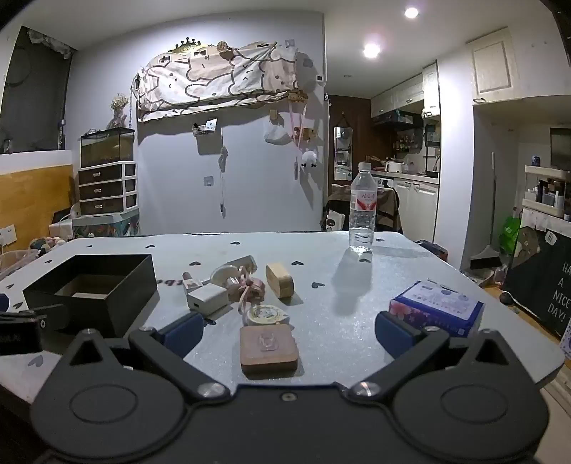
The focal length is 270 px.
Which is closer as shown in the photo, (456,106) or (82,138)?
(82,138)

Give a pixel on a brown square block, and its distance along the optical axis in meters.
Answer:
(268,348), 0.288 meters

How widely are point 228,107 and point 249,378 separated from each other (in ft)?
4.641

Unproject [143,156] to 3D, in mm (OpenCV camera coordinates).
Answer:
(-889, -543, 1352)

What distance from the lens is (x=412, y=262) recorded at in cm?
58.5

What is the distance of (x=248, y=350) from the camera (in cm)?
28.4

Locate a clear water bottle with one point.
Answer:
[362, 211]

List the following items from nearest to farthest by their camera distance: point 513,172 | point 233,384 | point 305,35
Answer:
point 233,384 < point 305,35 < point 513,172

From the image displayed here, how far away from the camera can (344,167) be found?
3.538 m

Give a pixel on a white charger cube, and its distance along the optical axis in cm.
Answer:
(207,298), 37.4 cm

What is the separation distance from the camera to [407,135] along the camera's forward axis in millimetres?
3075

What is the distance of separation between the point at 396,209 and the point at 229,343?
1.376 m

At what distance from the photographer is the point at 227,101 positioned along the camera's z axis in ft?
4.191

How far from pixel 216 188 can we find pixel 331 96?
2.622 m

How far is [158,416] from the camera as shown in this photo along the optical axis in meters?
0.041

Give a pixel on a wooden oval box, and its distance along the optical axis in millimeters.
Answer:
(280,280), 420 millimeters

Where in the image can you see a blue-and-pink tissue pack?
(435, 309)

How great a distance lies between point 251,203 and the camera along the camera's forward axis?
150.1cm

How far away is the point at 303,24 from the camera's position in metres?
1.187

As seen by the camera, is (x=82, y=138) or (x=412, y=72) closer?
(x=82, y=138)

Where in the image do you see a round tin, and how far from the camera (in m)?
(266,314), 0.355 m

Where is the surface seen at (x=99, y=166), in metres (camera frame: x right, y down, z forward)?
(-1.057, -0.444, 1.130)

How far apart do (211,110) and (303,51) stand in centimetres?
64.4
